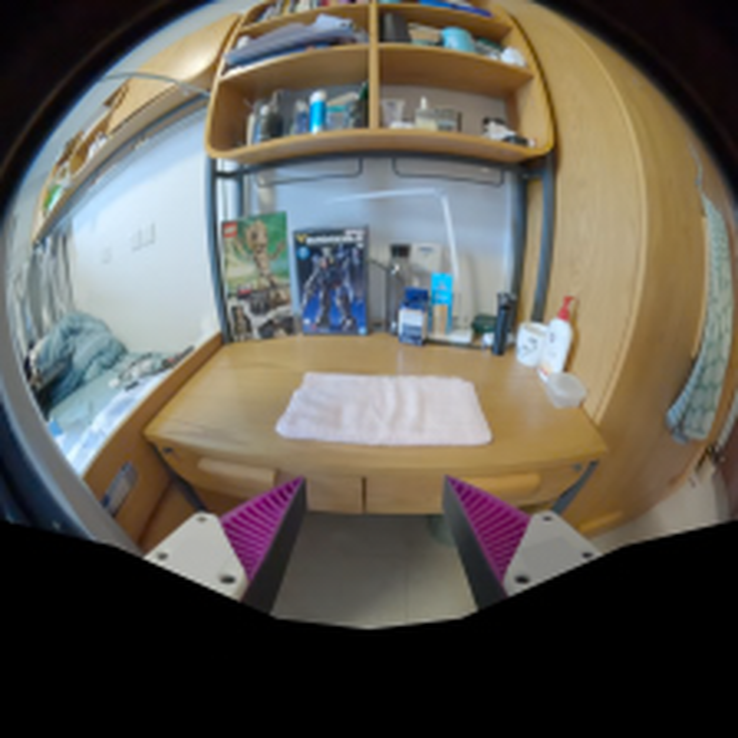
**Estimate the distance between the camera and the spot at pixel (331,571). [centimetres]**
About 87.5 cm.

**Which one is closer to the lens, the light wooden desk at pixel (232,423) or the blue-and-white bottle at pixel (413,321), in this image?**
The light wooden desk.

**depth of the spot at pixel (433,400)
[centimetres]**
About 53.0 cm.

